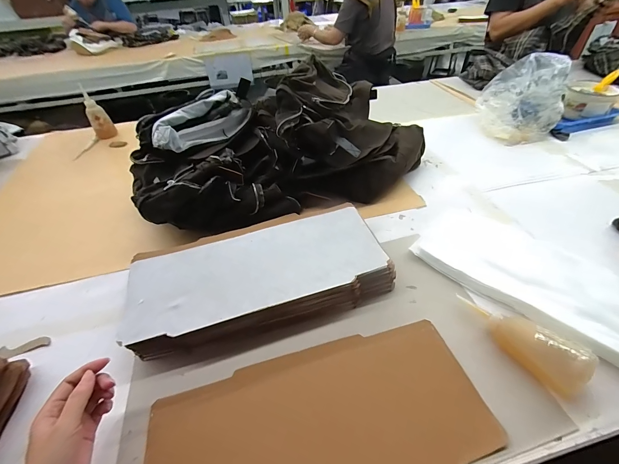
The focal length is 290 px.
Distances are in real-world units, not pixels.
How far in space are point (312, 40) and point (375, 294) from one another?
76.79 inches

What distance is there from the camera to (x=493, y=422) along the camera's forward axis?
35.2 cm

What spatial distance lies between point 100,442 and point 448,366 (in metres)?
0.467

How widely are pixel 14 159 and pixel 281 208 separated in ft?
2.925

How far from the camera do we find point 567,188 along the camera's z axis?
0.679 meters

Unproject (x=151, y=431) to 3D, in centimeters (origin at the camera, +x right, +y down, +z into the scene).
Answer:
(-20.2, 25.5, 36.8)

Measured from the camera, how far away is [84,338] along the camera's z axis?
1.507ft

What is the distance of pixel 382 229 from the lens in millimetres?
601

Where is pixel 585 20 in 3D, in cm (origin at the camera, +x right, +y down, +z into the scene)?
(107.7, -82.6, 112.1)

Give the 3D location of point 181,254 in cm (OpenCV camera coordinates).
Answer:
(-22.5, 3.9, 50.6)

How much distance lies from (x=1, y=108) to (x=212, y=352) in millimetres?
1993

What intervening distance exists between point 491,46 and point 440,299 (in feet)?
4.447

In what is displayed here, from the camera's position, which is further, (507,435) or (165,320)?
(165,320)

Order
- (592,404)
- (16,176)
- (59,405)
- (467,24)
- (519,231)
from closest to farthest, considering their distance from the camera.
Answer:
(59,405), (592,404), (519,231), (16,176), (467,24)

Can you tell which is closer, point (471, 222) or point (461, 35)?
point (471, 222)

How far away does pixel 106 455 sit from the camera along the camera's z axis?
36.1cm

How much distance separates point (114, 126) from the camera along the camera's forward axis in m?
1.031

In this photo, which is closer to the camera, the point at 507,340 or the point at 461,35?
the point at 507,340

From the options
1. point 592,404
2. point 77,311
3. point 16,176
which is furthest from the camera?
point 16,176

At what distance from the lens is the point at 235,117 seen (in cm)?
70.3

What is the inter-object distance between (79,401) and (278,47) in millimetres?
2069

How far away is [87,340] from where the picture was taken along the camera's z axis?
45.5 centimetres

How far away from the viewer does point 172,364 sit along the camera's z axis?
44.2 cm
